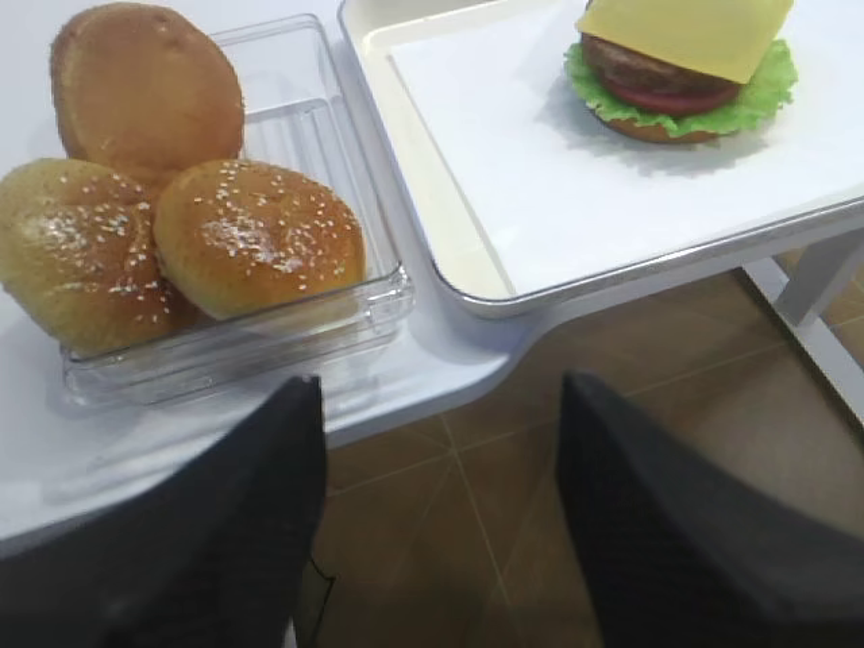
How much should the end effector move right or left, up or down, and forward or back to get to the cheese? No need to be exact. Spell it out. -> Fourteen centimetres to the right, then seven centimetres up, then twenty-five centimetres forward
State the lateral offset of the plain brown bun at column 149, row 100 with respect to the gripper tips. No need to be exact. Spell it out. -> Thirteen centimetres to the left
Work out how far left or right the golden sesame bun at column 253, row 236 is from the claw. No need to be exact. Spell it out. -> Seven centimetres to the left
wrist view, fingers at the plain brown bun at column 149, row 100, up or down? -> Up
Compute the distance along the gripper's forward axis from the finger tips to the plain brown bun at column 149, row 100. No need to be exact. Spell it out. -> Twenty-three centimetres
